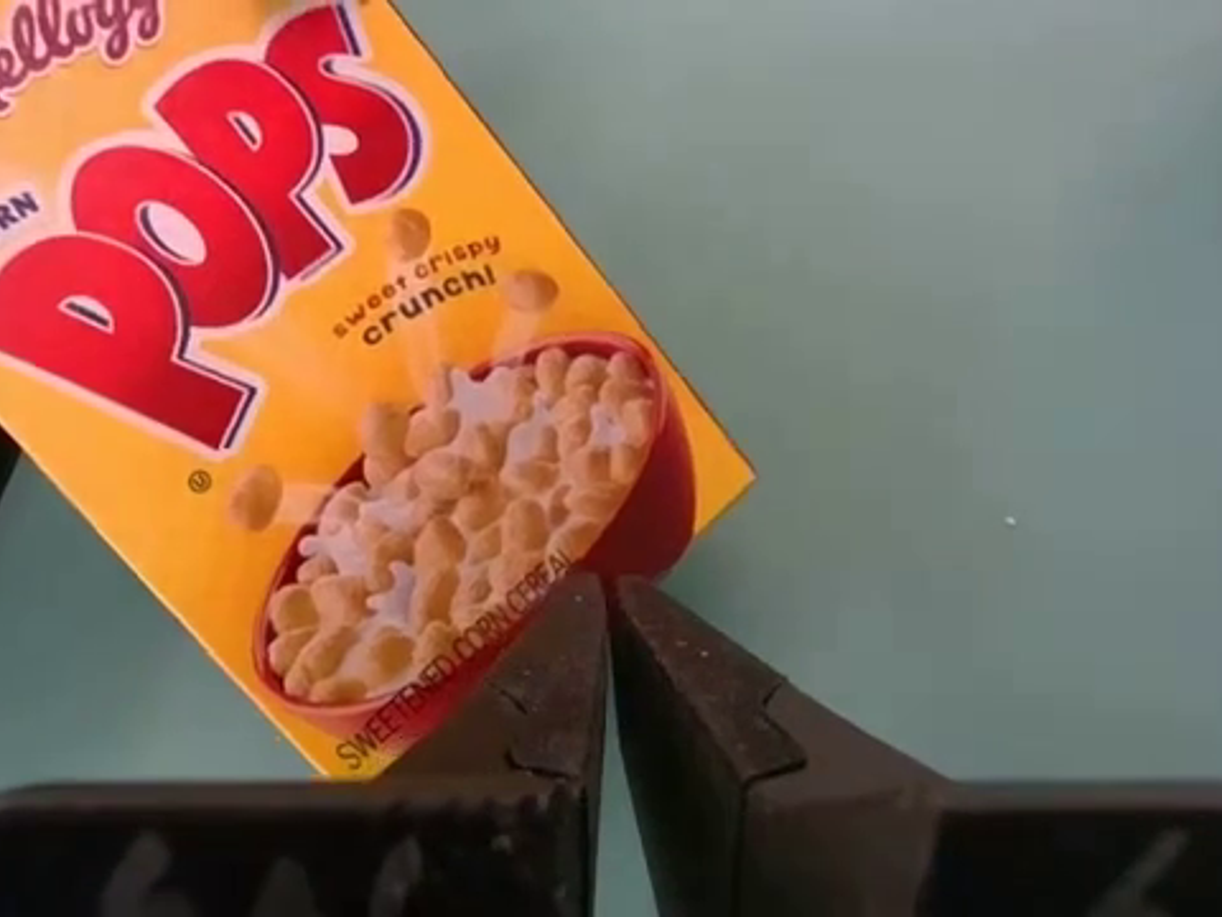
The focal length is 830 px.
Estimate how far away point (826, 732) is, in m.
0.065
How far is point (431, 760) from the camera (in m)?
0.061
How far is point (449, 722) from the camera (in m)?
0.067
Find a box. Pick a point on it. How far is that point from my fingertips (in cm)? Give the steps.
Where the fingertips would meet: pixel (608, 611), depth ≈ 11.0 cm
Box: pixel (182, 205), depth ≈ 10.9 cm
Forward = object depth - fingertip depth = 10.9 - 11.0 = -0.1 cm
Right of the fingertips ≈ -5.7 cm
Down from the fingertips ≈ -5.4 cm
Total distance = sqrt(forward^2 + right^2 + down^2) = sqrt((-0.1)^2 + (-5.7)^2 + (-5.4)^2) = 7.9 cm
